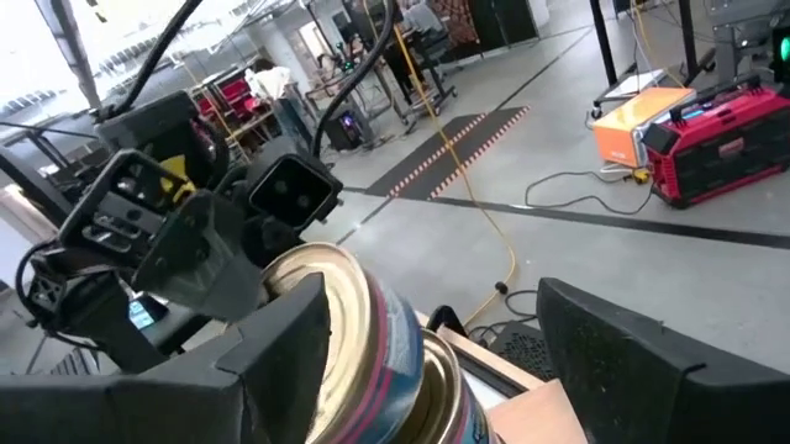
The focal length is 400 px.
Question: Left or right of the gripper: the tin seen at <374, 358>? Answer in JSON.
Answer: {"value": "left"}

